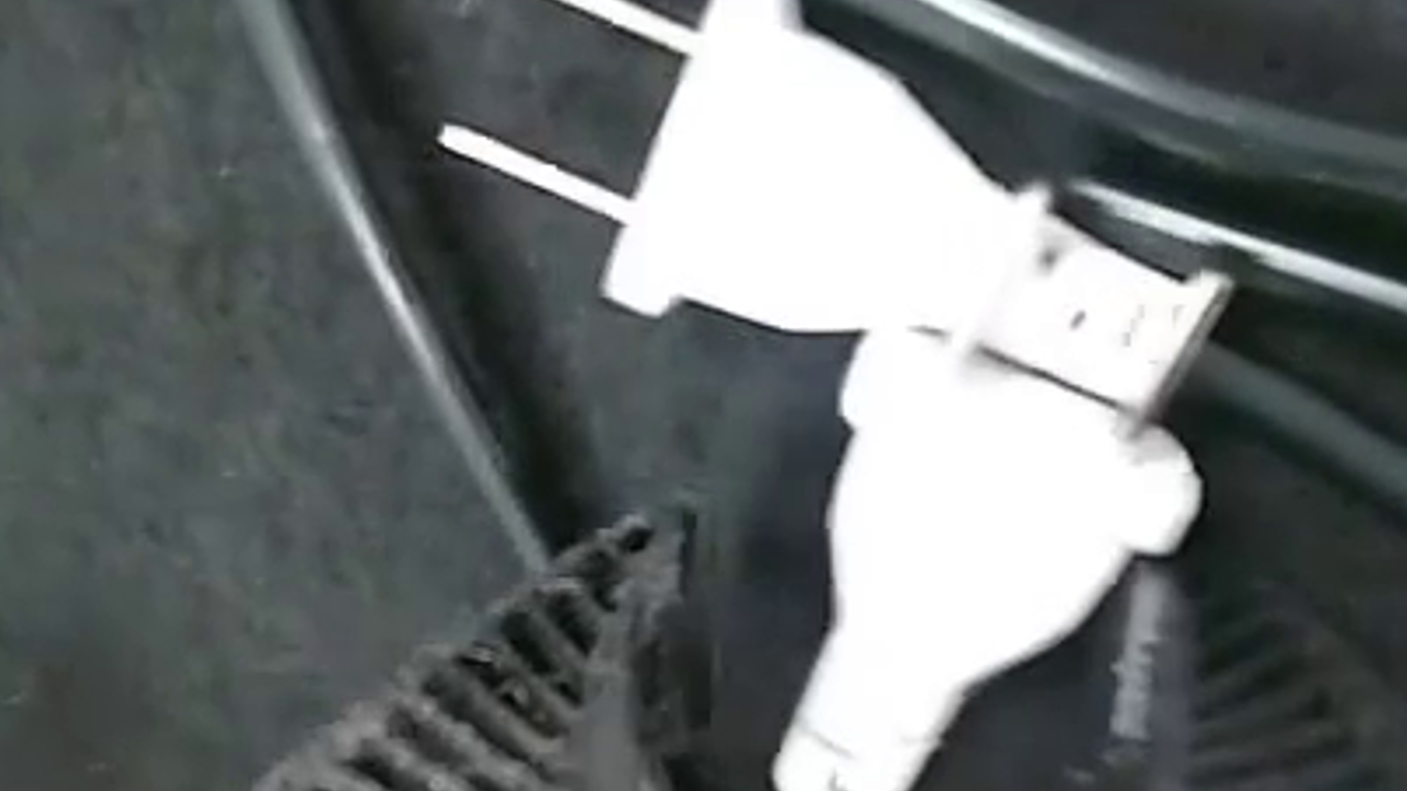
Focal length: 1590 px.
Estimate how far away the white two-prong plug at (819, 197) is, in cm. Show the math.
Real size ≈ 2.1 cm
Edges: (740, 317), (898, 81)
Size in the image = √((898 − 740)² + (317 − 81)²) = 284 px
Distance from the camera = focal length × real size ÷ size in the image = 1590 × 2.1 ÷ 284 = 11.8 cm
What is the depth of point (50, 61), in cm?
12.7
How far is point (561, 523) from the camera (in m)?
0.128
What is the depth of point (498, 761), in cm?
9.8
